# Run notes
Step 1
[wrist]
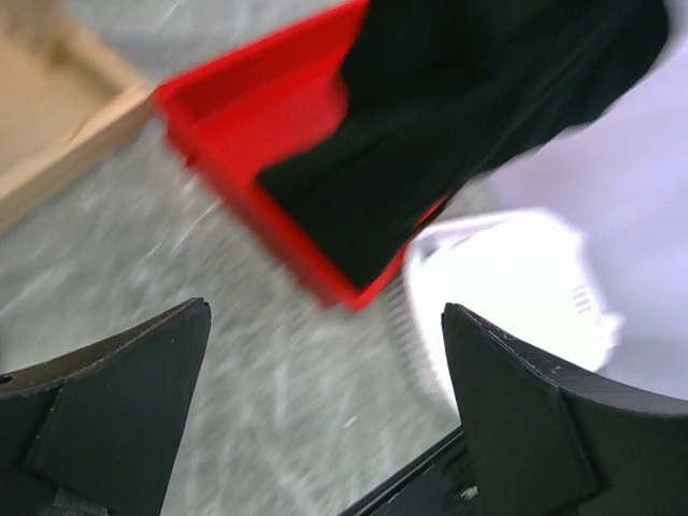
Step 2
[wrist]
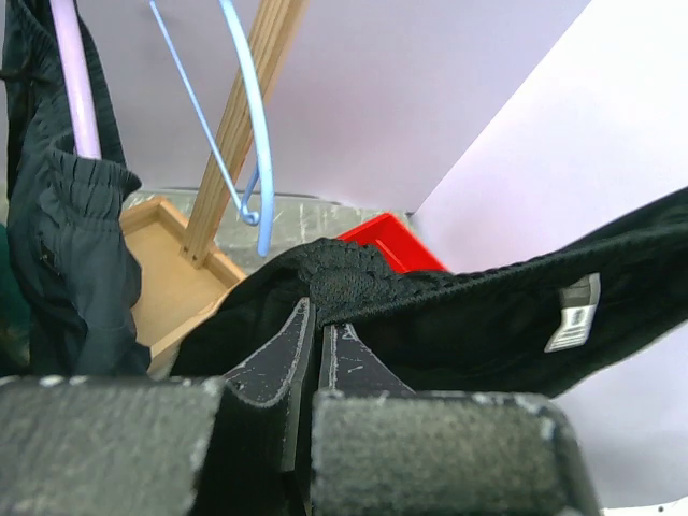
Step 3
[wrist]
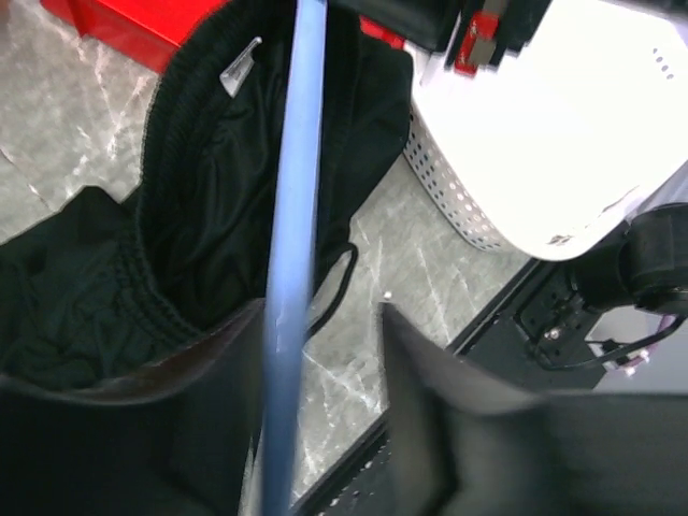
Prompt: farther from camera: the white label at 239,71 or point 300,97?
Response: white label at 239,71

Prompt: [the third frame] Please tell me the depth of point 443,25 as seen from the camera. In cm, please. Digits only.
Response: 14.1

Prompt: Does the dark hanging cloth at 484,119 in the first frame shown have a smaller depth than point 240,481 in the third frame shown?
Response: no

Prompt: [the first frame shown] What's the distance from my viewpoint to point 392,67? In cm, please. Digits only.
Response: 29.3

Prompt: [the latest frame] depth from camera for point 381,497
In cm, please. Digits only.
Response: 34.0

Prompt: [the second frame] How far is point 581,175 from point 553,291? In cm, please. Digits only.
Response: 77.2

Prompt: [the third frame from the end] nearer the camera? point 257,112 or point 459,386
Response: point 459,386

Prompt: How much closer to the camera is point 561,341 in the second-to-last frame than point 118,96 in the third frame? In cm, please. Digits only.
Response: 13.5

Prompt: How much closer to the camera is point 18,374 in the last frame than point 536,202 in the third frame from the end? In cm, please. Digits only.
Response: 46.5

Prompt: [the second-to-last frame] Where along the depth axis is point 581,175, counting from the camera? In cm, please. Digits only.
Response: 83.1

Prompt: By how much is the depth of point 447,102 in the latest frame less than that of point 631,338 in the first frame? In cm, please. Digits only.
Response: 28.8

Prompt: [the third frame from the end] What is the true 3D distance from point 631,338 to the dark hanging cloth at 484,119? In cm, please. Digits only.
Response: 57.4

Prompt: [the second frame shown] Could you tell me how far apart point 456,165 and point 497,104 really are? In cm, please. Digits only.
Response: 17.9

